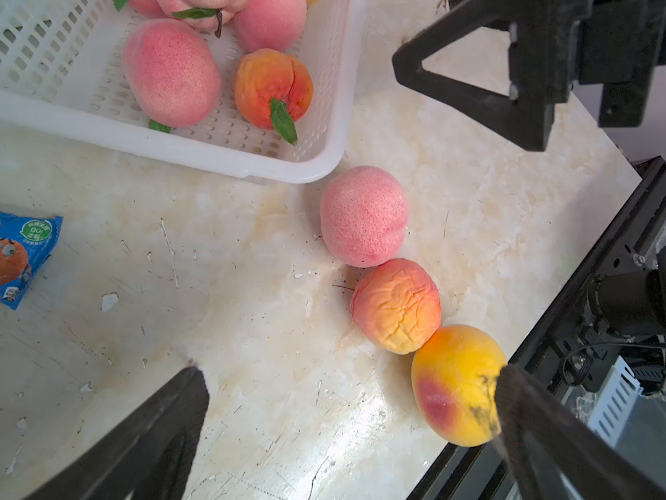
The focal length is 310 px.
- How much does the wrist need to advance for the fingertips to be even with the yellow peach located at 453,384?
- approx. 9.0cm
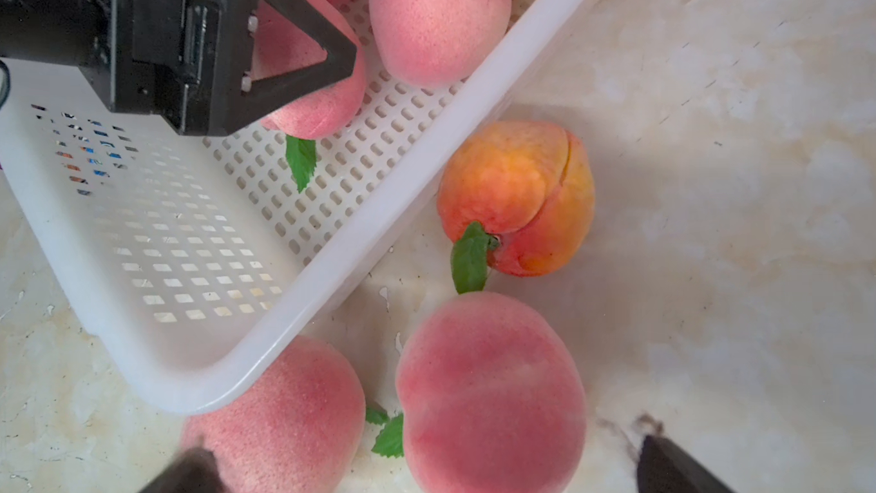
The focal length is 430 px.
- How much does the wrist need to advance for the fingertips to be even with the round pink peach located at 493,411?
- approx. 4.8cm
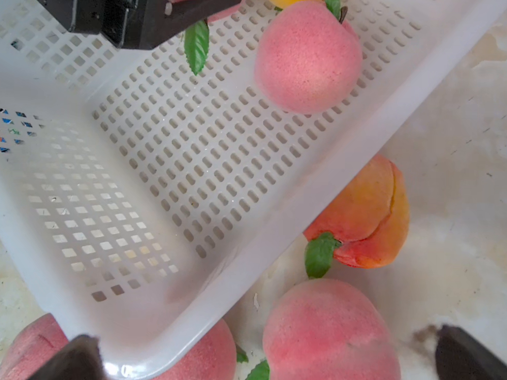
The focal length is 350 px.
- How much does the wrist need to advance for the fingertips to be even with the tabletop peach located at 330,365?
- approx. 5.3cm
